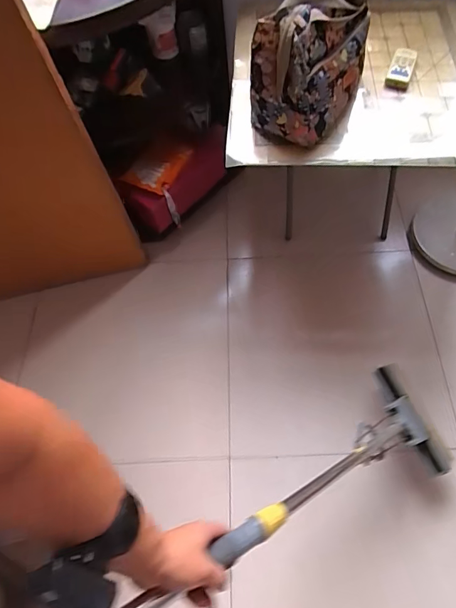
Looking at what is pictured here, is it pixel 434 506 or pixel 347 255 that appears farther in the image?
pixel 347 255

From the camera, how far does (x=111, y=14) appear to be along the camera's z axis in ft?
2.458

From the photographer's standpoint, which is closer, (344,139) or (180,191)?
(344,139)

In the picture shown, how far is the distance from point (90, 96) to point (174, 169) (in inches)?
11.14

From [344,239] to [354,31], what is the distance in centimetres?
62.8

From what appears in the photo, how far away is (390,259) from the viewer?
134.9cm

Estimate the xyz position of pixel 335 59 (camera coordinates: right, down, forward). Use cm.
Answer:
(20.2, -45.9, 72.7)

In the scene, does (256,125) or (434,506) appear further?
(434,506)

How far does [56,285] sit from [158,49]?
2.563 feet

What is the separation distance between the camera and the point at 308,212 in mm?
1256

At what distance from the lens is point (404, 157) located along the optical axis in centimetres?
84.1

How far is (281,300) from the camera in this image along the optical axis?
1.483 meters

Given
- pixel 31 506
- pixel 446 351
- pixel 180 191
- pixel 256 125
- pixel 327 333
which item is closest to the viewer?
pixel 31 506

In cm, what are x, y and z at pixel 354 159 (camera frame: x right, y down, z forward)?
(27.4, -31.5, 85.1)

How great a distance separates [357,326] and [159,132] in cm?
92.1

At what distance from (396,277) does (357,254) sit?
0.577 ft

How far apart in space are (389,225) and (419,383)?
54.4 centimetres

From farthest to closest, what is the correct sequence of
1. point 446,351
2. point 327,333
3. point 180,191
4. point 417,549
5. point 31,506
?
point 327,333 → point 180,191 → point 446,351 → point 417,549 → point 31,506

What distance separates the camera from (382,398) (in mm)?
1057

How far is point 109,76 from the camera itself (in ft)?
3.456

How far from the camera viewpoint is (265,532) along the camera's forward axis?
21.24 inches

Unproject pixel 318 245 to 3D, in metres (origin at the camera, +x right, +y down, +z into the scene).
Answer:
(0.297, -0.192, 1.301)

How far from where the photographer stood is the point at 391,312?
1.370 m
